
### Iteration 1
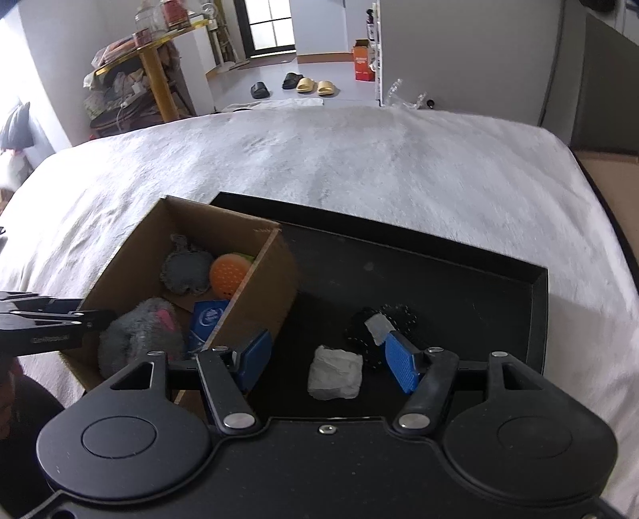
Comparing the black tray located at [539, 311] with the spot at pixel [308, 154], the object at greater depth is the spot at pixel [308, 154].
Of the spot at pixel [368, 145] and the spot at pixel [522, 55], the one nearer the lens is the spot at pixel [368, 145].
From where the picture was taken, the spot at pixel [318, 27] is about 183.7 centimetres away.
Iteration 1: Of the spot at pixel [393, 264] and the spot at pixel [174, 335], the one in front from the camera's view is the spot at pixel [174, 335].

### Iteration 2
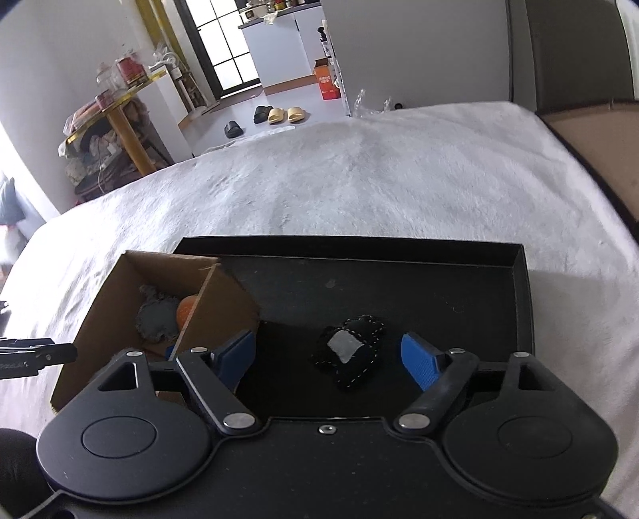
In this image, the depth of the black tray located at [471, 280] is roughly 24.5 centimetres.
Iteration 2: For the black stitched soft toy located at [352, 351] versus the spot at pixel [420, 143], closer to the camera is the black stitched soft toy located at [352, 351].
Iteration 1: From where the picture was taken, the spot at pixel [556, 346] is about 21.6 centimetres away.
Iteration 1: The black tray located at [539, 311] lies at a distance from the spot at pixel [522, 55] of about 138.8 centimetres.
